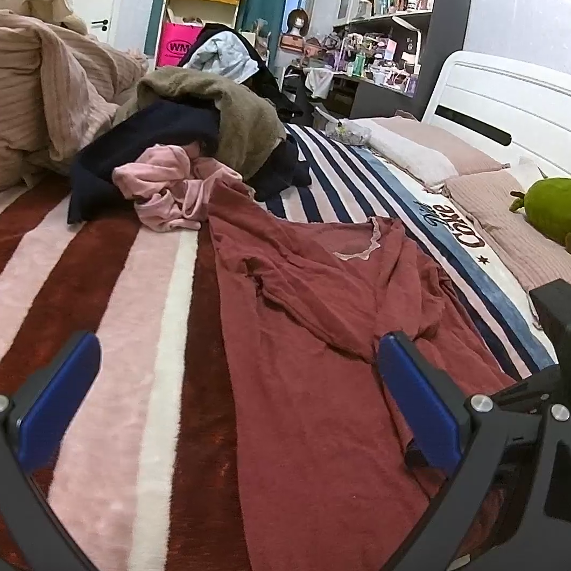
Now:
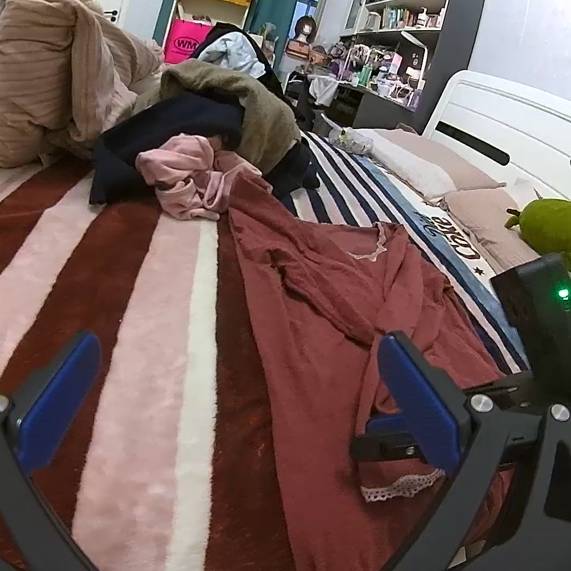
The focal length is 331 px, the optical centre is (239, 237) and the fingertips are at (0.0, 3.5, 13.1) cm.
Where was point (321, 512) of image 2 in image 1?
[284, 535]
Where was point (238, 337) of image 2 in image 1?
[208, 353]
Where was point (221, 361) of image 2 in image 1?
[188, 380]
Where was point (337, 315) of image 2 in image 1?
[317, 323]
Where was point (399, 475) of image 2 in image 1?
[375, 491]
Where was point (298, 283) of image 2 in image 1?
[274, 293]
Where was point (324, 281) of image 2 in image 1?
[303, 288]
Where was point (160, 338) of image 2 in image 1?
[129, 357]
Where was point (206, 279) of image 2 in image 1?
[180, 292]
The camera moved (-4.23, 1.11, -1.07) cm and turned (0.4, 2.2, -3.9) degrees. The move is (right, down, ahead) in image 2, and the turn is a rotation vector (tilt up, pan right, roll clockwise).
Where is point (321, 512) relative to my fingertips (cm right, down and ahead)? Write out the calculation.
Same point in image 1: (284, 535)
Lens distortion: too large to triangulate
Depth by eye ≈ 15.1 cm
Right of the camera ≈ 5.2 cm
Down from the camera ≈ 17.5 cm
From the fingertips = (right, down, depth) - fingertips = (5.2, 17.5, 15.1) - (0.0, 3.5, 13.1) = (5.2, 14.0, 2.0) cm
Would the fingertips close on that exact spot? no
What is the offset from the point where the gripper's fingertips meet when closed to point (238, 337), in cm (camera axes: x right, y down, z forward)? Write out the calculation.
Same point in image 1: (208, 353)
Lens distortion: small
Corrected for the turn = (208, 353) rotated by (-0.4, -2.2, 3.9) degrees = (187, 353)
Disparity in x = 187 - 238 = -51 px
Pixels from centre = 187 - 239 = -52 px
Depth = (focal length * move right - pixels from centre * move ahead) / disparity = (331 * (-4.23) - (-52) * (-1.07)) / (-51) = (-1400.13 - 55.64) / (-51) = -1455.77 / (-51) = 28.5 cm
Right of the camera ≈ 0.0 cm
Down from the camera ≈ 8.9 cm
From the fingertips = (right, down, depth) - fingertips = (0.0, 8.9, 28.5) - (0.0, 3.5, 13.1) = (0.0, 5.4, 15.4) cm
Would the fingertips close on that exact spot? no
